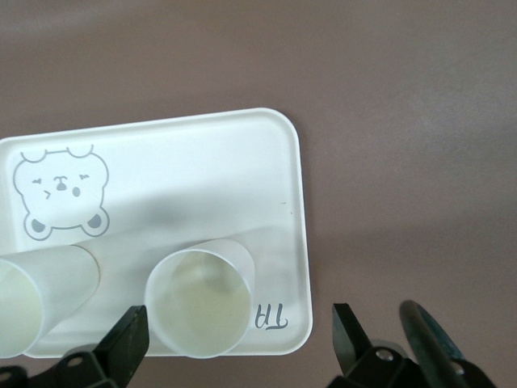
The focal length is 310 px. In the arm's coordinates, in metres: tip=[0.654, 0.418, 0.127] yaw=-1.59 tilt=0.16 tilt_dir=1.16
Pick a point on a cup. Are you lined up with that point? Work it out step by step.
Cup: pixel (199, 287)
Going straight down, the gripper lands at: (267, 253)
Error right in the image ≈ -0.060 m
Error up in the image ≈ -0.030 m
Image right, in the arm's axes = (cos(yaw), sin(yaw)) = (cos(-1.59), sin(-1.59)) = (-0.019, -1.000)
Image up, in the arm's axes = (-sin(yaw), cos(yaw)) = (1.000, -0.019)
Move = error right * image right + error up * image up = -0.060 * (-0.019, -1.000) + (-0.030) * (1.000, -0.019) = (-0.029, 0.061) m
Goal = tip + move = (0.654, 0.418) + (-0.029, 0.061) = (0.625, 0.479) m
Distance to move = sqrt((-0.029)^2 + 0.061^2) = 0.068 m
Lined up (within 0.02 m)? 0.068 >= 0.02, so no
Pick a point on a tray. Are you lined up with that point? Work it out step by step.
Tray: pixel (158, 187)
Going straight down, the gripper lands at: (267, 253)
Error right in the image ≈ -0.102 m
Error up in the image ≈ 0.061 m
Image right, in the arm's axes = (cos(yaw), sin(yaw)) = (cos(-1.59), sin(-1.59)) = (-0.019, -1.000)
Image up, in the arm's axes = (-sin(yaw), cos(yaw)) = (1.000, -0.019)
Move = error right * image right + error up * image up = -0.102 * (-0.019, -1.000) + 0.061 * (1.000, -0.019) = (0.063, 0.101) m
Goal = tip + move = (0.654, 0.418) + (0.063, 0.101) = (0.717, 0.519) m
Distance to move = sqrt(0.063^2 + 0.101^2) = 0.119 m
Lined up (within 0.02 m)? 0.119 >= 0.02, so no
